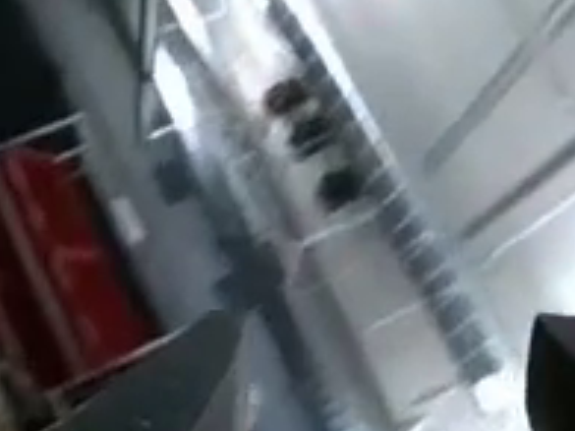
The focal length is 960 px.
Operator: what depth is the spot at pixel [151, 25] at
1. 5.1 m
2. 9.5 m
Robot: 1. 5.1 m
Operator: what depth is the spot at pixel [411, 175] at
1. 2.7 m
2. 4.1 m
3. 1.9 m
4. 6.0 m
Robot: 2. 4.1 m
Operator: what depth is the spot at pixel [98, 166] at
1. 4.8 m
2. 6.9 m
Robot: 1. 4.8 m
Operator: what depth is the spot at pixel [505, 19] at
1. 3.2 m
2. 1.5 m
Robot: 1. 3.2 m
Operator: what depth is the spot at pixel [231, 211] at
1. 2.4 m
2. 5.1 m
3. 1.2 m
Robot: 2. 5.1 m
Operator: what depth is the spot at pixel [440, 33] at
1. 1.8 m
2. 3.5 m
Robot: 2. 3.5 m
Operator: How far from the camera would you say the spot at pixel [210, 293] is?
1. 21.1 m
2. 4.9 m
3. 10.1 m
Robot: 2. 4.9 m
Operator: Using depth, how far is the spot at pixel [151, 25] from the spot at pixel [440, 33]?
1. 2.9 m
2. 2.0 m
Robot: 2. 2.0 m
